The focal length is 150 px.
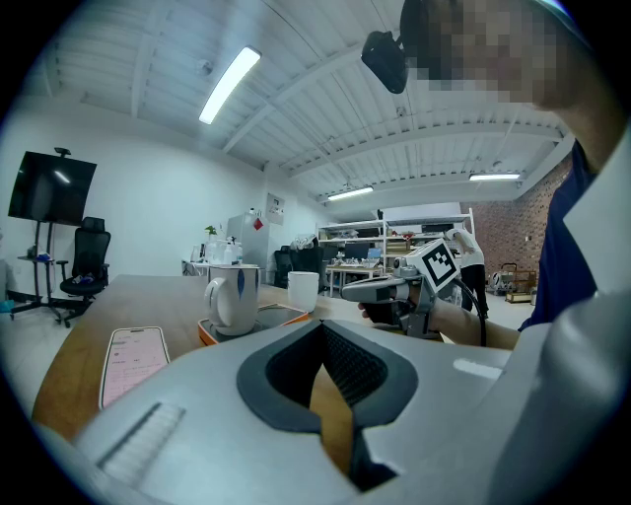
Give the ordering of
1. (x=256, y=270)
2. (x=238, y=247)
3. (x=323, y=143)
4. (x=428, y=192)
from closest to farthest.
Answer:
(x=256, y=270) → (x=238, y=247) → (x=323, y=143) → (x=428, y=192)

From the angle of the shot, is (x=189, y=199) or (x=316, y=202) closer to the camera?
(x=189, y=199)

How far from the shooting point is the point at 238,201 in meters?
2.589

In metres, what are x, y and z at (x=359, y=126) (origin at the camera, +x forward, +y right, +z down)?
(2.027, 0.710, -2.075)

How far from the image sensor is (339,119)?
1.925 meters

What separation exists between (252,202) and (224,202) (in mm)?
602

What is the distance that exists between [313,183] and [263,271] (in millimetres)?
2826

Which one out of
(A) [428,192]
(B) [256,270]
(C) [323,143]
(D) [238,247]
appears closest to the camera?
(B) [256,270]

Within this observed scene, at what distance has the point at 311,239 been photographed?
2.089 metres

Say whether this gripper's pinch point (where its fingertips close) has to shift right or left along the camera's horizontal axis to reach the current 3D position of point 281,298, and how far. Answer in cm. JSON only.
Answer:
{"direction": "left", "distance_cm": 12.7}

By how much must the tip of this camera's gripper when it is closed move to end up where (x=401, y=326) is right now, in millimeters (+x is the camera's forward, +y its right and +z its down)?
(111, 138, 79)

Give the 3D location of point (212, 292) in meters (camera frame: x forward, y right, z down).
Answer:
(0.155, -0.126, 0.051)

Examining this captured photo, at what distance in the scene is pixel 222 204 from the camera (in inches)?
92.52

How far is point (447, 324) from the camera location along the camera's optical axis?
197 millimetres

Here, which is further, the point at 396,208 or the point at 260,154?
the point at 396,208

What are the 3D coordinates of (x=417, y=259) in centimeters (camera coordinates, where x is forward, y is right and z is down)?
(20.3, 15.4, 1.5)

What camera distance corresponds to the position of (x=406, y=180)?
3.375 m

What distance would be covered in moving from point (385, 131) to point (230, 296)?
3112 millimetres

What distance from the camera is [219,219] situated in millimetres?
2316

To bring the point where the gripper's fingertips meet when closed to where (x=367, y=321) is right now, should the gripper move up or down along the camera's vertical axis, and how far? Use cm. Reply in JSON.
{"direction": "down", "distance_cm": 10.6}

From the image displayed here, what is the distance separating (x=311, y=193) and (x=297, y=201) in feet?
2.362

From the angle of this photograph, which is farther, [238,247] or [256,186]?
[256,186]

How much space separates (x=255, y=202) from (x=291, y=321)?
311.5cm

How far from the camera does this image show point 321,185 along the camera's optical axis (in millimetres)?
4051

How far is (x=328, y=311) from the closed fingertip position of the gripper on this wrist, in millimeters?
294

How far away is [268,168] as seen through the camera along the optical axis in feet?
9.806

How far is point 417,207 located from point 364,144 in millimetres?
2348
